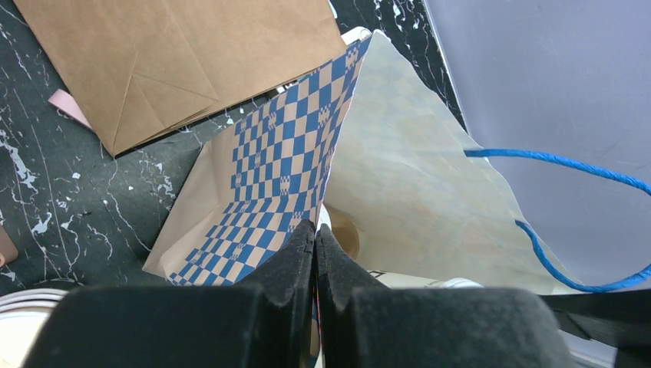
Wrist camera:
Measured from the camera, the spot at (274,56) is 39 centimeters away.
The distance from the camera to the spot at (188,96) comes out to 32 centimeters.
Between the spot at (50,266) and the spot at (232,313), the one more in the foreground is the spot at (232,313).
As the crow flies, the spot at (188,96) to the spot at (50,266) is 21 centimeters.
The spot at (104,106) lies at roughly 31 centimeters from the camera.
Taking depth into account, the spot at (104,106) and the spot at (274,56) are 19 centimeters apart.
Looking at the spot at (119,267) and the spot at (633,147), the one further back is the spot at (633,147).
